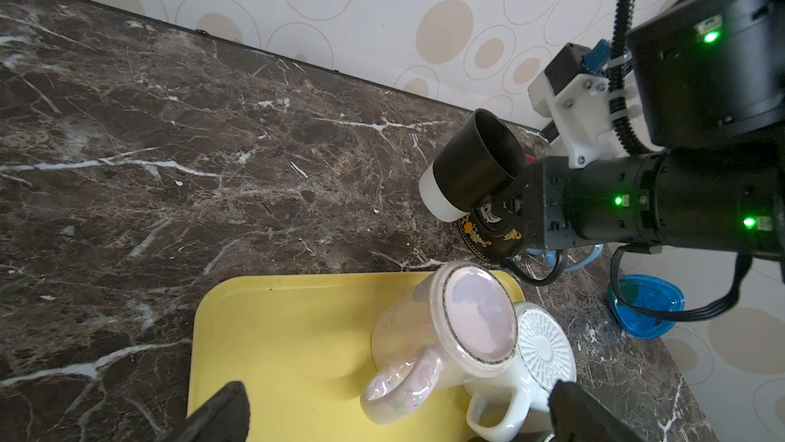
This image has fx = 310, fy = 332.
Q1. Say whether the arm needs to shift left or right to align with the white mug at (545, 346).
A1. Right

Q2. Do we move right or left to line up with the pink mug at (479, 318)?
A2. Right

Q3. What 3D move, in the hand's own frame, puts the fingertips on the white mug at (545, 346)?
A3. 139 mm right, then 137 mm down, then 149 mm forward

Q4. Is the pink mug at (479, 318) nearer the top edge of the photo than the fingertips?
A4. Yes

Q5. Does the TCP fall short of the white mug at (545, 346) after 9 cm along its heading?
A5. Yes

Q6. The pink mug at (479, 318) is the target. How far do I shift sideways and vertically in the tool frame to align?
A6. 60 mm right, then 72 mm down

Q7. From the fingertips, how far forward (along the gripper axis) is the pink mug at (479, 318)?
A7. 114 mm

